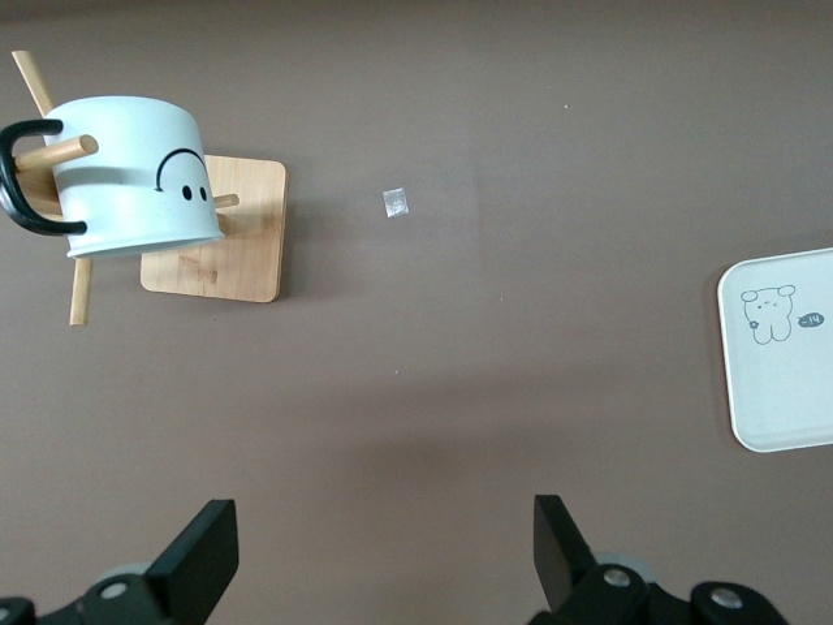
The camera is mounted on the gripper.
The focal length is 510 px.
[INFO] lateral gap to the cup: Left: 6.2 inches
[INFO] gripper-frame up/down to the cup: Up: 4.8 inches
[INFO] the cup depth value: 11.7 inches
